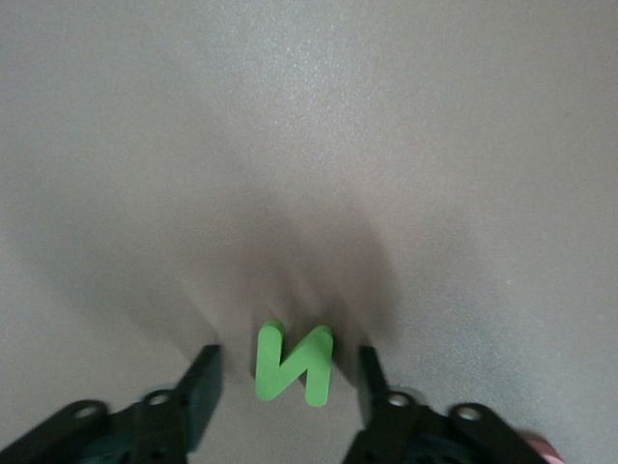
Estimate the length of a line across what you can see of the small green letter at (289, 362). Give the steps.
Real size ≈ 3.0 cm
Edges: (257, 359), (331, 366)
Size in pixels = √((331 - 257)² + (366 - 359)²) = 74 px
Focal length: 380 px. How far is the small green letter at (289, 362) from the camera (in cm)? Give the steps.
Depth = focal length · real size / size in pixels = 380 · 3.0 / 74 = 15.4 cm
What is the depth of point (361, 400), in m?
0.142
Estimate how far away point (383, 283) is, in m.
0.149
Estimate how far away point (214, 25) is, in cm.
13.7
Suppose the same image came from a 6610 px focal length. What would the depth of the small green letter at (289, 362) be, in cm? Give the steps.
Depth = focal length · real size / size in pixels = 6610 · 3.0 / 74 = 268.0 cm
